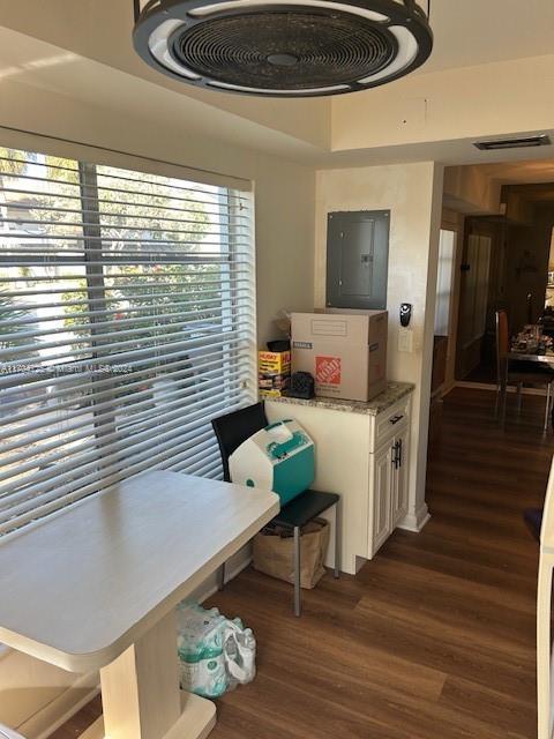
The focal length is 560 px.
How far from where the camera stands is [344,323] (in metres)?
2.81

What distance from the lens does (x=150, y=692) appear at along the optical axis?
1.81 meters

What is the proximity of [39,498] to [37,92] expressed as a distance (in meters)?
1.30

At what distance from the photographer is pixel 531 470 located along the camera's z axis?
4348mm

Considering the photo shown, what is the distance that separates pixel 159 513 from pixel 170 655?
1.54 ft

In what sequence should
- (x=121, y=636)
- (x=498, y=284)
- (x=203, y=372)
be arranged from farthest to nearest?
(x=498, y=284) > (x=203, y=372) > (x=121, y=636)

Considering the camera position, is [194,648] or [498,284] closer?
[194,648]

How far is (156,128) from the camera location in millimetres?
2207

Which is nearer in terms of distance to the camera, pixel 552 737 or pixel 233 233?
pixel 552 737

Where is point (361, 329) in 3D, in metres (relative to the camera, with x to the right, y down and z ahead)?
(0.42, -0.20, 2.77)

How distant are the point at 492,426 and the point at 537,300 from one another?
3.35 m

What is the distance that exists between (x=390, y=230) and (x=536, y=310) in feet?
18.4

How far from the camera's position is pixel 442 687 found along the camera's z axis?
219 centimetres

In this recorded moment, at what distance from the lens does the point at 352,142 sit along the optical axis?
8.84 ft

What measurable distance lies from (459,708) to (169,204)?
7.48 feet

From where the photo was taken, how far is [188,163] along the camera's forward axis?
7.86 ft

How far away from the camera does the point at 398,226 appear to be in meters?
3.19

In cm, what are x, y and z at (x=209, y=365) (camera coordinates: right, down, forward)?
(-32, -2, 270)

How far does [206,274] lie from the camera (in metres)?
2.60

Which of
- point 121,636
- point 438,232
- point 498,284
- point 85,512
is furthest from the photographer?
point 498,284

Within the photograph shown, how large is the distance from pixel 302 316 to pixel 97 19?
5.53 feet

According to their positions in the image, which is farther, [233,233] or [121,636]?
[233,233]

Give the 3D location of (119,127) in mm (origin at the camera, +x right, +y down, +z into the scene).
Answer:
(-570, -875, 2041)
